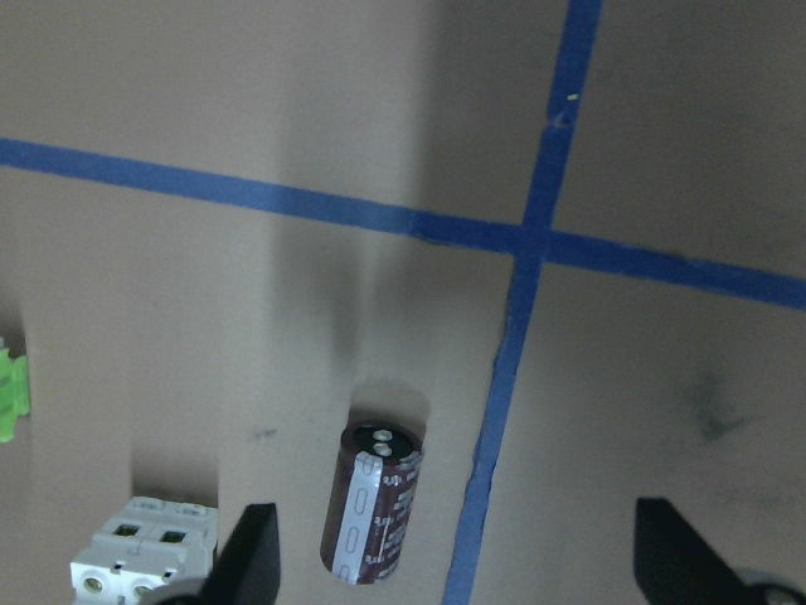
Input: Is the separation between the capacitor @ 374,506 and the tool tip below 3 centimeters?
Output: No.
